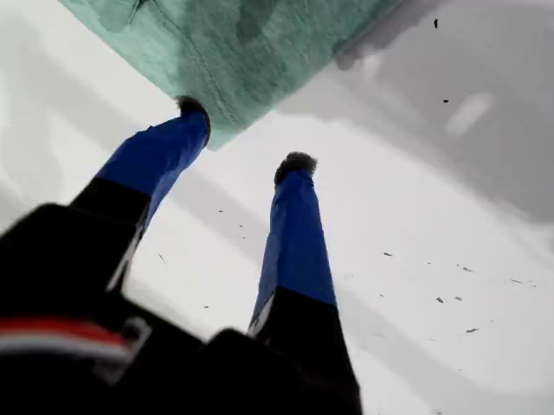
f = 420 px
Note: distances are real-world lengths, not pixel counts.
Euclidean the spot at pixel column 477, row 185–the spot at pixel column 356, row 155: 4.9 cm.
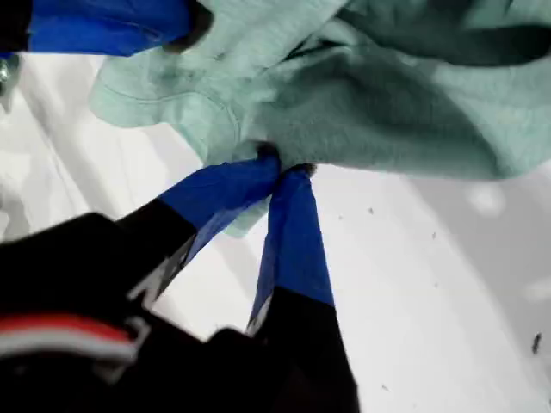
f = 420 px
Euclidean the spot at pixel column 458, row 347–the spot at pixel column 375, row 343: 5.2 cm.
